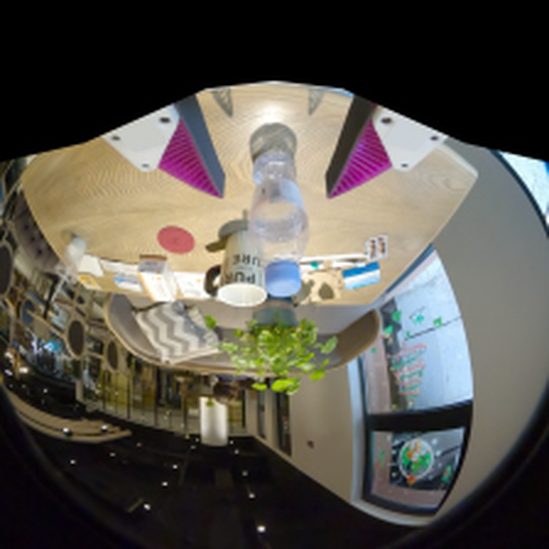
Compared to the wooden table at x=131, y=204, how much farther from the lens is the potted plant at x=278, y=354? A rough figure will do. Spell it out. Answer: twenty-one centimetres
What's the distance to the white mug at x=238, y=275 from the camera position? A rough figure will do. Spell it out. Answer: thirty-six centimetres
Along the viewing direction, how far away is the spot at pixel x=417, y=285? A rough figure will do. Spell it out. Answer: one hundred seventeen centimetres
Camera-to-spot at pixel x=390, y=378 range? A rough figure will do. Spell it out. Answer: one hundred thirty centimetres
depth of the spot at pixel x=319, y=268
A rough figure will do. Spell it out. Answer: fifty-three centimetres
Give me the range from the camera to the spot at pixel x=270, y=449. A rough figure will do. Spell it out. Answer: three hundred fifty-six centimetres
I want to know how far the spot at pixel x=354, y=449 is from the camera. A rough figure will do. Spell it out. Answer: one hundred twenty-eight centimetres
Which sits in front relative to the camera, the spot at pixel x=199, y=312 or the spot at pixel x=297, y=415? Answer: the spot at pixel x=199, y=312
